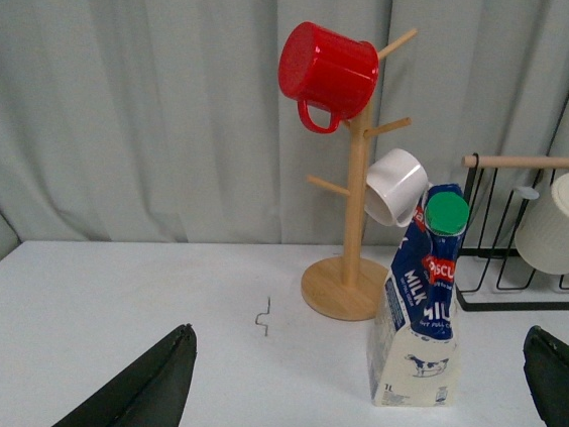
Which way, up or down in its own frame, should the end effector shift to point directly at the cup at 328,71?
up
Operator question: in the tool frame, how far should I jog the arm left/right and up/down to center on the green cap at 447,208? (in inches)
right by 3.4 and down by 2.1
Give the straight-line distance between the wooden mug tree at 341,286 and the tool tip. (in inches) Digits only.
16.5
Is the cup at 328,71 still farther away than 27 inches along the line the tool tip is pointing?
No
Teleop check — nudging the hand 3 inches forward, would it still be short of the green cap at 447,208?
Yes
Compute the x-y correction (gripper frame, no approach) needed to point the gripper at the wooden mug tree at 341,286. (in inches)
right by 1.0 and down by 9.3
